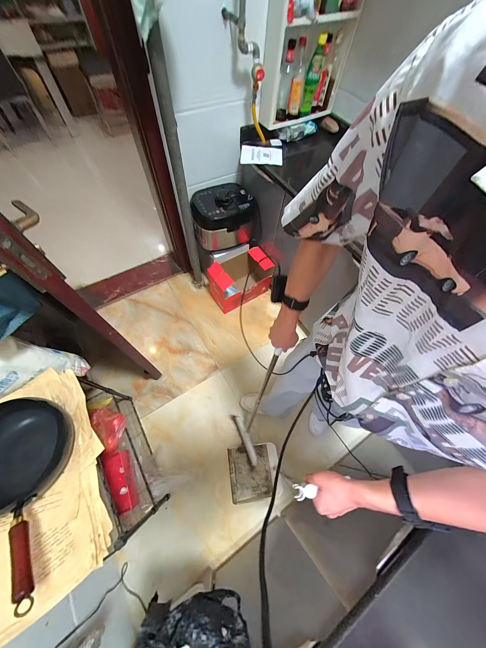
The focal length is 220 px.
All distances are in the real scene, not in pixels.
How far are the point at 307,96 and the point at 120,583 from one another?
2225mm

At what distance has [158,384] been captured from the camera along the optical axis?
1288 millimetres

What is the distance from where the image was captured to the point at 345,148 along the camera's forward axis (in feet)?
0.82

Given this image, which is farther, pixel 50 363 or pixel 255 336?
pixel 255 336

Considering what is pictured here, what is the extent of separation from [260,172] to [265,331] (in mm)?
888

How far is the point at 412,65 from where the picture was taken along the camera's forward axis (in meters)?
0.17

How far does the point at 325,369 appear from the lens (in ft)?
1.53

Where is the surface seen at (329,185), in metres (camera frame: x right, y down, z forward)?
(0.111, -0.178, 0.288)

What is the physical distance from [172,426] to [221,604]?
2.532 ft

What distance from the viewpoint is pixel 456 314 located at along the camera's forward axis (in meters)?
0.21

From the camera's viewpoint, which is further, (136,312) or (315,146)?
(136,312)

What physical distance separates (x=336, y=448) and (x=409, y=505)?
95.6 centimetres

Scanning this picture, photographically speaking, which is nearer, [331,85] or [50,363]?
[50,363]

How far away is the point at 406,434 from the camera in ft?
1.27

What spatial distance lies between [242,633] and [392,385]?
0.62m

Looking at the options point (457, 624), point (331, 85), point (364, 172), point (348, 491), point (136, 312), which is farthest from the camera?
point (136, 312)

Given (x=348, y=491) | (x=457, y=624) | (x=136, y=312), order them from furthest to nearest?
1. (x=136, y=312)
2. (x=457, y=624)
3. (x=348, y=491)

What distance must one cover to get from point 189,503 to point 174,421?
14.56 inches

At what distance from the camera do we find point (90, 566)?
0.54m

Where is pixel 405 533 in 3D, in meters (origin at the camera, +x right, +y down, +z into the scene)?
(0.359, 0.465, 0.497)

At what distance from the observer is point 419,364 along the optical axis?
0.27 m

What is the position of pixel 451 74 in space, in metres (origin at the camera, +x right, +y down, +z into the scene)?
(0.136, -0.163, 0.147)

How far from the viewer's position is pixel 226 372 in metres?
1.37
